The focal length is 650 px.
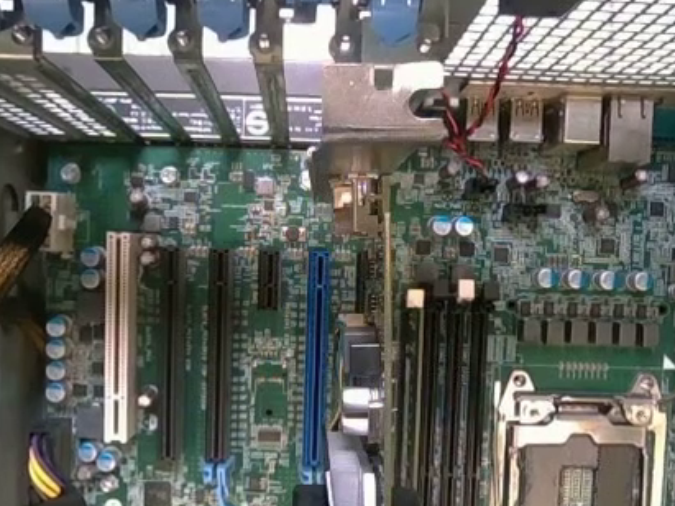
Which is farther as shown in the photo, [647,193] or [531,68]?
[647,193]

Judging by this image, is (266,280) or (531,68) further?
(266,280)

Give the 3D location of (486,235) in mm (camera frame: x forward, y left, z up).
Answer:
(278, -63, 7)

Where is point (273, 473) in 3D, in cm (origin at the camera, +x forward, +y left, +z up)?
(27.0, 2.7, -9.4)

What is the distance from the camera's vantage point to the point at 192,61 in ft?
0.554

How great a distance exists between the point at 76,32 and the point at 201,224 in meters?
0.119

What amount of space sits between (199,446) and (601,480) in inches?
6.83

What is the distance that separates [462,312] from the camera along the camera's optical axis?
0.272 metres

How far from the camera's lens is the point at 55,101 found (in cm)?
20.4

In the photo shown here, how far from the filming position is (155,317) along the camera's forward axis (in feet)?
0.878

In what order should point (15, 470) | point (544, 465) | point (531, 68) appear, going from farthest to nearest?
1. point (544, 465)
2. point (15, 470)
3. point (531, 68)

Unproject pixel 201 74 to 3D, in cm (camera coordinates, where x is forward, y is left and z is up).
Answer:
(18.0, 3.7, 4.8)

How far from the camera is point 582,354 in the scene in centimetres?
28.0

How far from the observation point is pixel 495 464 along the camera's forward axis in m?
0.274

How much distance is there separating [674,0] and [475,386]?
0.159 m

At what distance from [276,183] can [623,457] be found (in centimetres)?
18.9

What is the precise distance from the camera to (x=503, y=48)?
0.683 ft

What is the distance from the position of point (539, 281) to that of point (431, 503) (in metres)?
0.105

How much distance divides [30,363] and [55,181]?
3.02 inches

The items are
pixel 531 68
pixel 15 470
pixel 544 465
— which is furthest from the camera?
pixel 544 465

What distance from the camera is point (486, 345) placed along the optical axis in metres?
0.273

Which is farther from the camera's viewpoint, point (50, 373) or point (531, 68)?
point (50, 373)

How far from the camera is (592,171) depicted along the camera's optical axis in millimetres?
279
